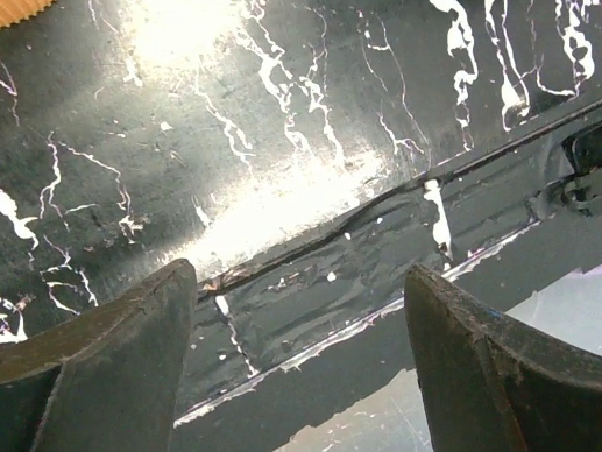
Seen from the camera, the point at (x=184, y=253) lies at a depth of 31 cm.
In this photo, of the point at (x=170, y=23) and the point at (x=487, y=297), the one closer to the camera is the point at (x=170, y=23).
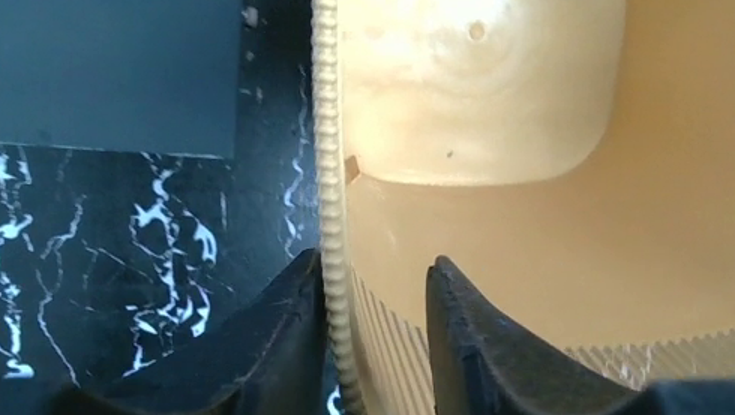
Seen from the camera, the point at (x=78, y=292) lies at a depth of 42 cm.
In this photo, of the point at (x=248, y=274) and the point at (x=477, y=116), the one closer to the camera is the point at (x=477, y=116).
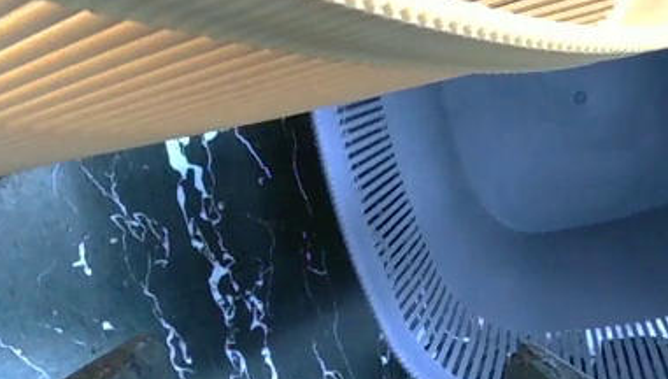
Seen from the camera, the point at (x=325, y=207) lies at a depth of 50 cm.
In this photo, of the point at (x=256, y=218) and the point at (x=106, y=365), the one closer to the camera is the point at (x=106, y=365).
